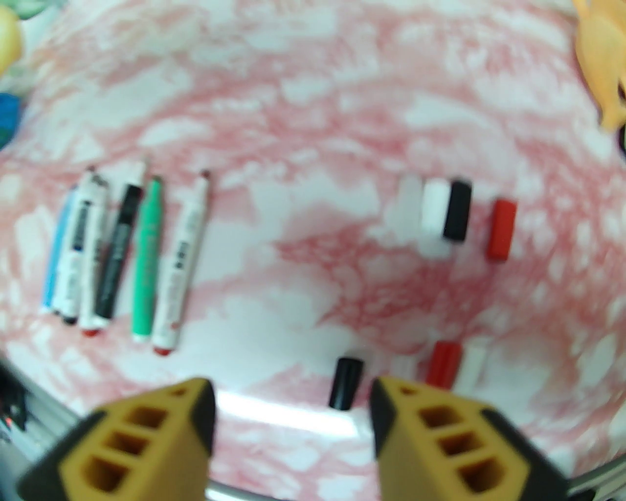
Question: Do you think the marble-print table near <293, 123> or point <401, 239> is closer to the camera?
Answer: point <401, 239>

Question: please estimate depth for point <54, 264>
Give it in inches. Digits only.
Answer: 9.0

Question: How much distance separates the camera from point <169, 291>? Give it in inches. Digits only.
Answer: 7.8

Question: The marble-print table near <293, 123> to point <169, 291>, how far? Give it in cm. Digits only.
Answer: 14.3

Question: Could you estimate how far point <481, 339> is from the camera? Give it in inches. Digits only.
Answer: 6.6

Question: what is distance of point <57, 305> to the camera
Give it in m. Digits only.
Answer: 0.217

